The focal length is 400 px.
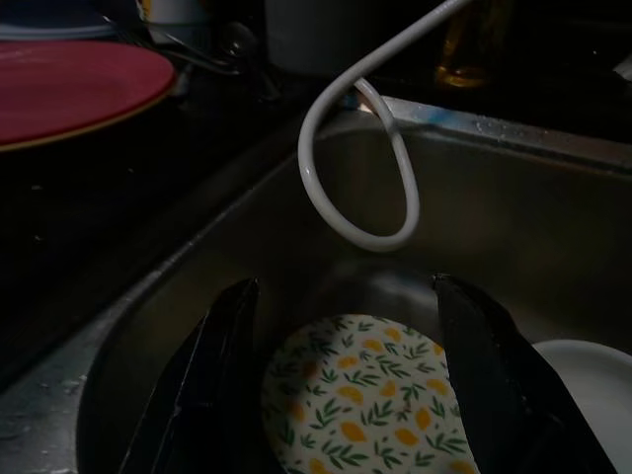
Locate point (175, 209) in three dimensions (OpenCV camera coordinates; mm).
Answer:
(-77, -11, 215)

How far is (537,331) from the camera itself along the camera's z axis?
0.396 m

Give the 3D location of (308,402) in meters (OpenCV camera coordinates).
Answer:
(-0.007, 0.141, 0.326)

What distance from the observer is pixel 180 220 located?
0.217 metres

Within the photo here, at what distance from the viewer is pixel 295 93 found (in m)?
0.337

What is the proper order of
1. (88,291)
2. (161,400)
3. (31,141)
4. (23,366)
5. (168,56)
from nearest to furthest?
(161,400) < (23,366) < (88,291) < (31,141) < (168,56)

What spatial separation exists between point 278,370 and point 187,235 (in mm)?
178

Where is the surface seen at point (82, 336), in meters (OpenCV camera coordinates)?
(-0.096, 0.043, 0.162)

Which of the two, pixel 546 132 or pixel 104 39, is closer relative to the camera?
pixel 546 132

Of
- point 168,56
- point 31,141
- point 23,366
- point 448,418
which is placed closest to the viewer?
point 23,366

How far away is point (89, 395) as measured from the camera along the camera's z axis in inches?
6.01

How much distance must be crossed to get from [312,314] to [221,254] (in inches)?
6.97

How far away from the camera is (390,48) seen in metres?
0.295

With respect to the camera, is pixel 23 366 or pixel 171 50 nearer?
pixel 23 366

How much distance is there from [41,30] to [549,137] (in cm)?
49.6

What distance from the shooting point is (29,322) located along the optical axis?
0.496 ft

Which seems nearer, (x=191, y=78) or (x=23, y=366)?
(x=23, y=366)

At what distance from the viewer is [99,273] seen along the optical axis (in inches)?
6.91

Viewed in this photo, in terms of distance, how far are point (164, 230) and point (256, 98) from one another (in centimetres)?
16.3

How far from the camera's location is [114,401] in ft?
0.544

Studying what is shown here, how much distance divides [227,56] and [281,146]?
0.160 meters

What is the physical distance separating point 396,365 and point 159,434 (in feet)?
1.089

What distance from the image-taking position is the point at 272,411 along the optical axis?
31.5 cm
